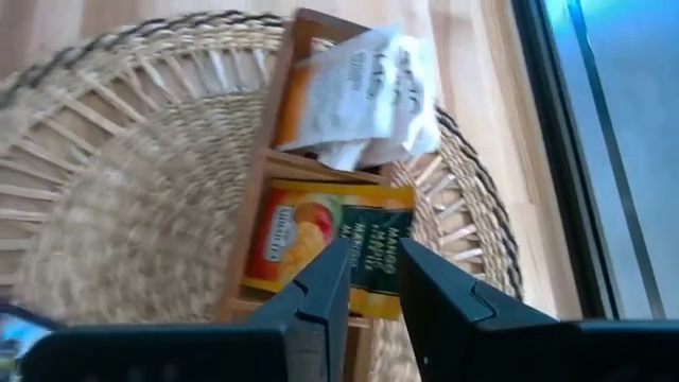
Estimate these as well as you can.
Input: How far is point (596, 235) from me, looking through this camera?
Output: Approx. 28.0 cm
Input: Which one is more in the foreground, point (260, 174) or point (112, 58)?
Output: Point (260, 174)
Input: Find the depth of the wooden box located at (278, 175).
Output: Approx. 19.3 cm
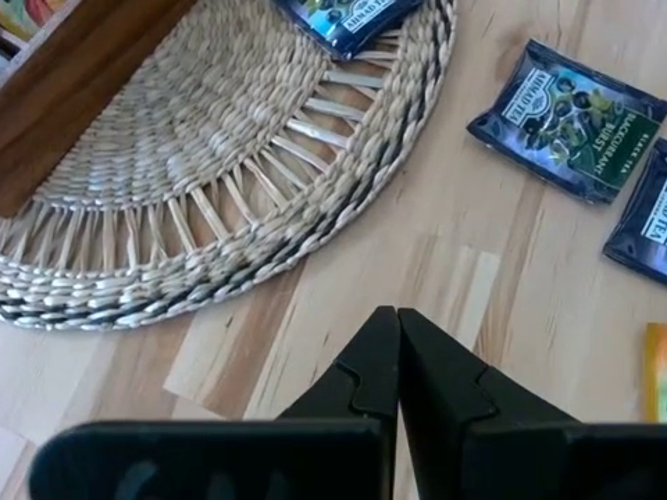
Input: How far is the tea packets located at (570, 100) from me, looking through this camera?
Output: Approx. 21.1 cm
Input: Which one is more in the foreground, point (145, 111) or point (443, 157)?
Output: Point (443, 157)
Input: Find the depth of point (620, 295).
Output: Approx. 18.3 cm
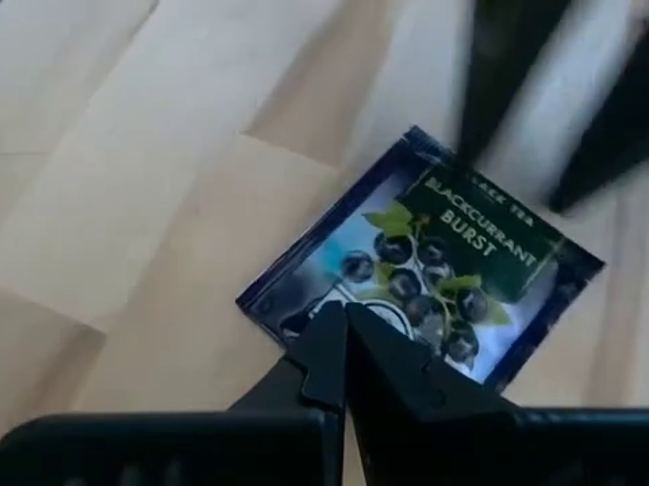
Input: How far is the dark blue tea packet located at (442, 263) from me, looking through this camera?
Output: Approx. 11.3 cm
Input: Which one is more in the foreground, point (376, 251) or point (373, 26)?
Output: Point (376, 251)
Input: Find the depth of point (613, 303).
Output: Approx. 11.6 cm
